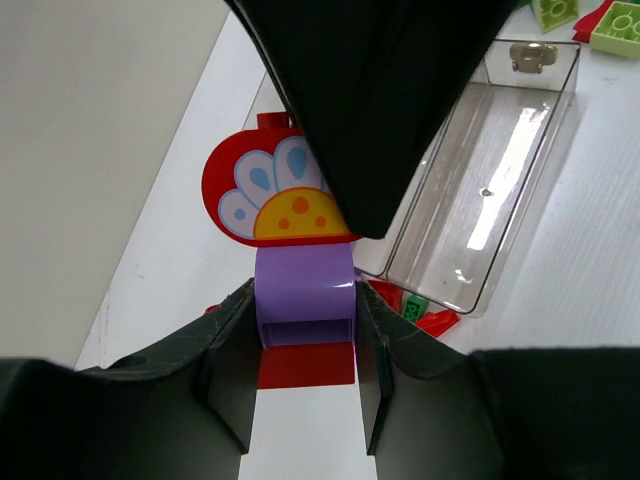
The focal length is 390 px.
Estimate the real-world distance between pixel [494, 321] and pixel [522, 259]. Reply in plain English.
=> Pixel [522, 259] lies at a distance from pixel [494, 321] of about 0.060 meters.
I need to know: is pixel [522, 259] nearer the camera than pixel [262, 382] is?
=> No.
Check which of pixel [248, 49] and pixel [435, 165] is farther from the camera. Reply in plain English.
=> Seen from the camera, of pixel [248, 49] and pixel [435, 165] the further one is pixel [248, 49].
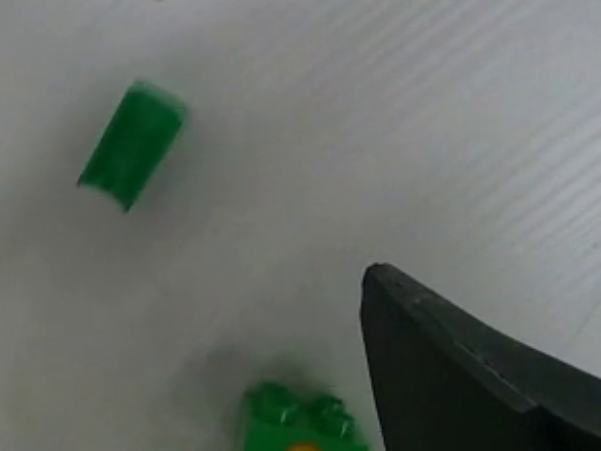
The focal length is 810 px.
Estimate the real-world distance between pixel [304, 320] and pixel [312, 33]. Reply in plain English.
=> Pixel [312, 33] lies at a distance from pixel [304, 320] of about 0.080 meters.
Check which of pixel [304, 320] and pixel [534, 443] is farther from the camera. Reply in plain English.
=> Seen from the camera, of pixel [304, 320] and pixel [534, 443] the further one is pixel [304, 320].
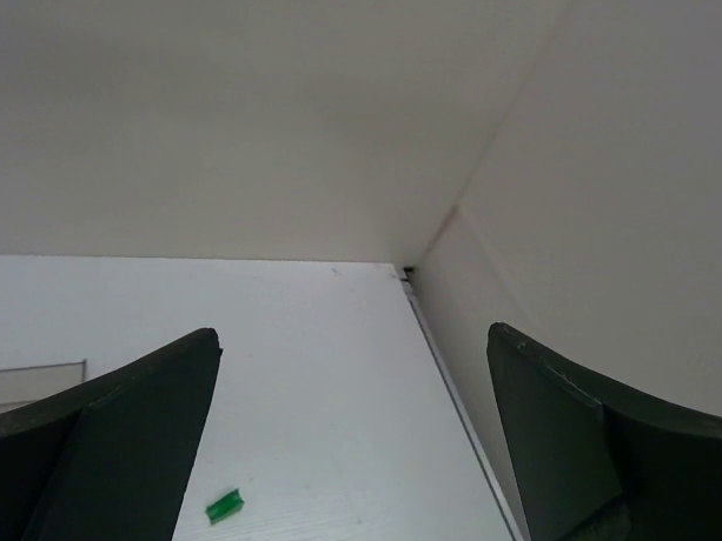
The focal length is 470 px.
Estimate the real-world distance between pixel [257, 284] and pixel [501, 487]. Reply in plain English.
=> Pixel [501, 487] lies at a distance from pixel [257, 284] of about 0.427 meters.
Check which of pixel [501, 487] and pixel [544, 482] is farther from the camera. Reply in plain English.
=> Seen from the camera, of pixel [501, 487] and pixel [544, 482] the further one is pixel [501, 487].
